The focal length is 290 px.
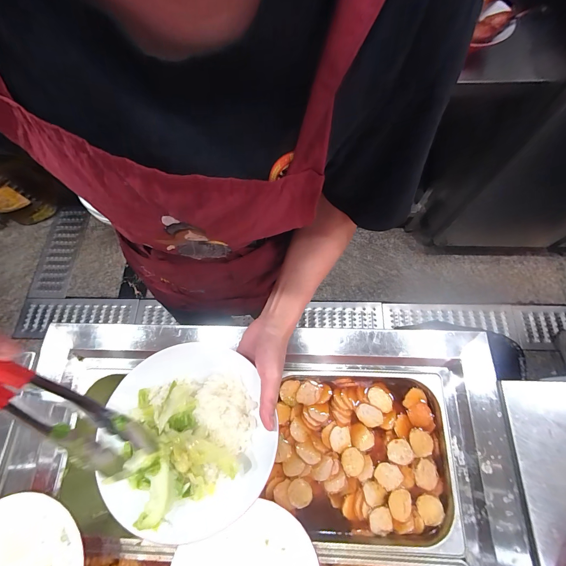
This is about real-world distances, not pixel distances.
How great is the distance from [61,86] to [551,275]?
1.846 m

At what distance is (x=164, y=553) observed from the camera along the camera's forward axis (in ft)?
1.423

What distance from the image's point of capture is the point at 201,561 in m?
0.393

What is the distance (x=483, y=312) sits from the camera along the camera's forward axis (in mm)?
1319

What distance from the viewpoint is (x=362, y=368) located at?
1.709ft

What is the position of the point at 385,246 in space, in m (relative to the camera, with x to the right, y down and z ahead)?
(0.507, -0.181, 1.433)

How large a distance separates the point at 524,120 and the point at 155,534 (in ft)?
3.880

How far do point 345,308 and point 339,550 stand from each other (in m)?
0.960

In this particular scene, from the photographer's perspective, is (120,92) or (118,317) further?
(118,317)

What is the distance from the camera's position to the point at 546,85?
0.729 meters

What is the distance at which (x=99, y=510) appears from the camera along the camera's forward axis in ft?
1.613

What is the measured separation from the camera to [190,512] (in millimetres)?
306

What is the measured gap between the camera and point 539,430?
1.465ft

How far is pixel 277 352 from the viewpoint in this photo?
1.139 feet

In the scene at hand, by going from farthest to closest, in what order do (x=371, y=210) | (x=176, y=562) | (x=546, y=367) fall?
1. (x=546, y=367)
2. (x=176, y=562)
3. (x=371, y=210)

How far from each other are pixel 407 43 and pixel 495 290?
1514 millimetres

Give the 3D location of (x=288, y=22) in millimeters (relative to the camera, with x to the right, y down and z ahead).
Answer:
(3, -135, 152)

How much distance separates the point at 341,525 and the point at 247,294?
40.1cm

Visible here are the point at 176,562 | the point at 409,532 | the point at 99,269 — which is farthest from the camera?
the point at 99,269

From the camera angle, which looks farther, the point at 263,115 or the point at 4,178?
the point at 4,178

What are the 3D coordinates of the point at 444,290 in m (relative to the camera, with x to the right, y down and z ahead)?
(0.762, 0.036, 1.352)

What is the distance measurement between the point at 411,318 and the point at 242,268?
43.90 inches

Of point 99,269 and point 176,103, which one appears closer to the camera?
point 176,103
